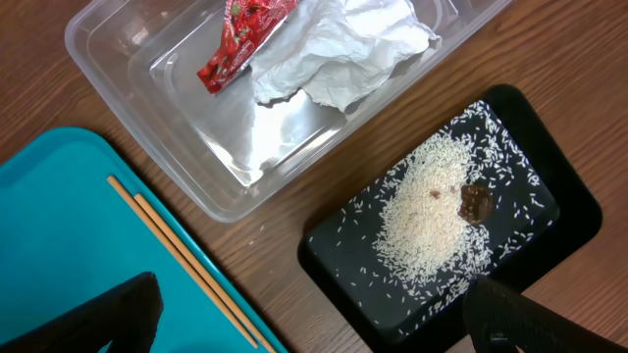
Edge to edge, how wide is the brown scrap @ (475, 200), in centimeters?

That'd be about 3.3 cm.

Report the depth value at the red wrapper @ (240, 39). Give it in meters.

Roughly 0.288 m.

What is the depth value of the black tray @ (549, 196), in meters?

Approximately 0.356 m.

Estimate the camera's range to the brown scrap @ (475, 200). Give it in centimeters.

It's roughly 34.4 cm from the lens.

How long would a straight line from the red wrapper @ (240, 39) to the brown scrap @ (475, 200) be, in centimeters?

Around 29.0 cm, point to point.

